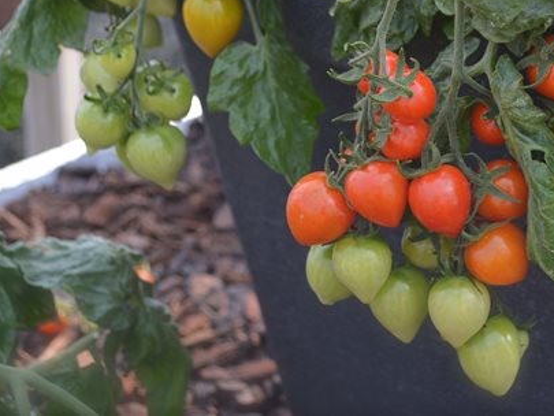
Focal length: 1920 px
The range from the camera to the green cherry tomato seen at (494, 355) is 827 mm.
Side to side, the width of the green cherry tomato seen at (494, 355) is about 25 mm.
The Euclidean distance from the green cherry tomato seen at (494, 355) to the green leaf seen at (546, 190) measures 80 mm.
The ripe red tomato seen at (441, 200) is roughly 28 mm across.
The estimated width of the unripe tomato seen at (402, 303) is 24 mm.
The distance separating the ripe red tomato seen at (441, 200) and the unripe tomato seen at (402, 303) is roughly 66 mm.
